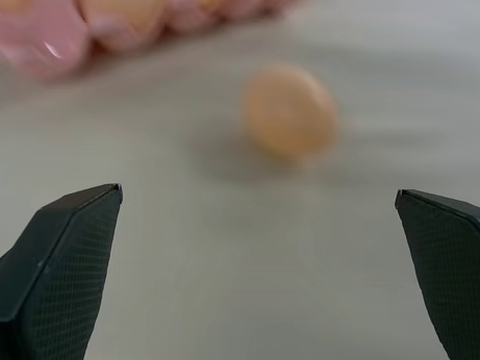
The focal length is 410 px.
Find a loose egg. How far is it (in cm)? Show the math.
Pixel: (291, 112)
Edge pixels: (250, 79), (327, 148)
Size in the image = sqrt((327 - 250)^2 + (148 - 79)^2) = 103 px
Actual size ≈ 5.0 cm
Depth = focal length * actual size / size in the image = 410 * 5.0 / 103 = 19.9 cm
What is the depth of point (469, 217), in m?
0.075
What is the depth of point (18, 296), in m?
0.058
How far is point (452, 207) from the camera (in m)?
0.082
